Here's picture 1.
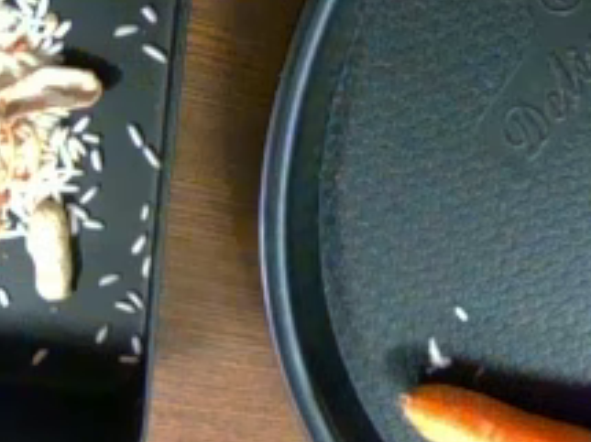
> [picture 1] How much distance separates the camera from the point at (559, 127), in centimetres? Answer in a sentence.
Relative to the camera, the point at (559, 127) sits at a depth of 25.9 centimeters.
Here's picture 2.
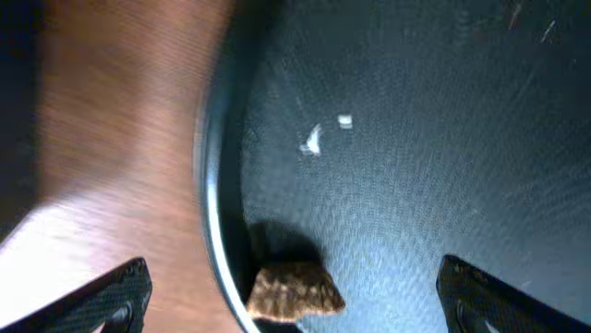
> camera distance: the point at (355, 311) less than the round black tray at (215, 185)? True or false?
False
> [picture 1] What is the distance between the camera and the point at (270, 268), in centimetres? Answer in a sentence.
The estimated depth of the point at (270, 268) from the camera is 26.6 centimeters.
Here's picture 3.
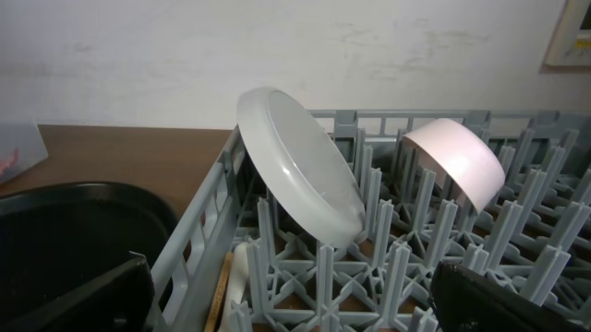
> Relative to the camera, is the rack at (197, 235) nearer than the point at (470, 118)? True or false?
True
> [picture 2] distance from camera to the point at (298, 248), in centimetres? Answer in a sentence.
The point at (298, 248) appears at a camera distance of 15.6 centimeters.
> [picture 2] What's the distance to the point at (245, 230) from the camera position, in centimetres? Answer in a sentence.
The camera is separated from the point at (245, 230) by 14.8 centimeters.
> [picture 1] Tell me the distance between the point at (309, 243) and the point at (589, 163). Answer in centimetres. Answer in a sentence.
The point at (309, 243) and the point at (589, 163) are 8.9 centimeters apart.
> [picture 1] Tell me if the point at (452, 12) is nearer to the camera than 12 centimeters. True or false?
False
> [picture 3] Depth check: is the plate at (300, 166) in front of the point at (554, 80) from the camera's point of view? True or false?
True
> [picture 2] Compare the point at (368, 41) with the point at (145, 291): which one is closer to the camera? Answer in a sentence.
Depth-wise, of the point at (368, 41) and the point at (145, 291), the nearer is the point at (145, 291).
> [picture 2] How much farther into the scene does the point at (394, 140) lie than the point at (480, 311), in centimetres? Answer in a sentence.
Seen from the camera, the point at (394, 140) lies further off than the point at (480, 311) by about 6.1 centimeters.
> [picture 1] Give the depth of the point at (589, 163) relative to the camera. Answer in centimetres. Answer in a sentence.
From the look of it, the point at (589, 163) is 26.3 centimeters from the camera.
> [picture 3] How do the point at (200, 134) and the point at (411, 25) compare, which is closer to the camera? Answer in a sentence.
The point at (200, 134) and the point at (411, 25) differ in depth, and the closer of them is the point at (411, 25).
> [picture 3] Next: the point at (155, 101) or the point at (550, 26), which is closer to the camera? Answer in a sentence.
In the comparison between the point at (155, 101) and the point at (550, 26), the closer to the camera is the point at (550, 26).
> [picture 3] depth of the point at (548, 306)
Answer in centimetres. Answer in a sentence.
From where the picture was taken, the point at (548, 306) is about 25.3 centimeters away.
